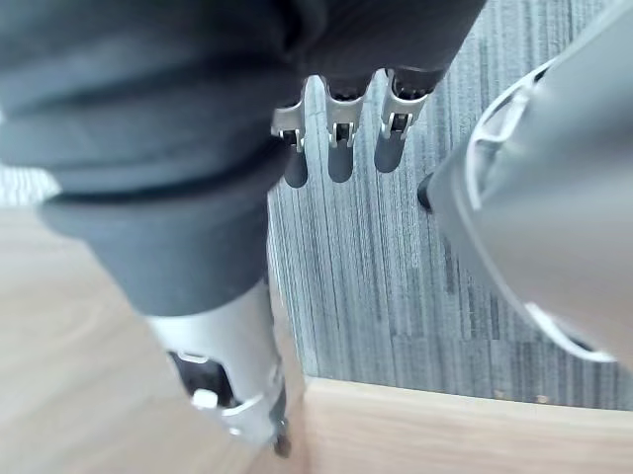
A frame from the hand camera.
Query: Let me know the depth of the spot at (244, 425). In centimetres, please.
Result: Close to 10.5 cm.
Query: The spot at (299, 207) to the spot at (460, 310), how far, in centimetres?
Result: Close to 38.7 cm.
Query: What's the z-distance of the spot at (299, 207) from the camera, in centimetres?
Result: It's about 67.2 cm away.
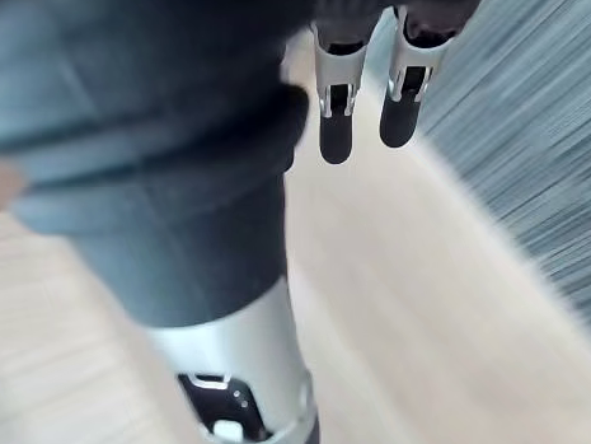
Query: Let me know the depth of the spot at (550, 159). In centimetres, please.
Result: Close to 54.2 cm.
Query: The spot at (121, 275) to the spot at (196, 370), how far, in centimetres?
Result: Close to 2.3 cm.
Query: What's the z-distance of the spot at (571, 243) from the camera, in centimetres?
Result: It's about 53.8 cm away.
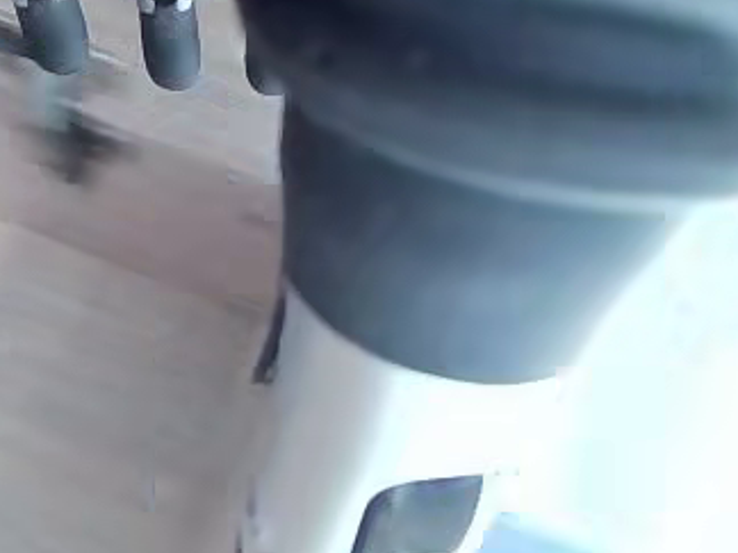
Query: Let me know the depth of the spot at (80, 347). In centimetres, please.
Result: Close to 51.9 cm.
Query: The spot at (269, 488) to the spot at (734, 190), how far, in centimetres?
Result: Close to 6.5 cm.
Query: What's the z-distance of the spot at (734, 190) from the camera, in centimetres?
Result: It's about 6.8 cm away.
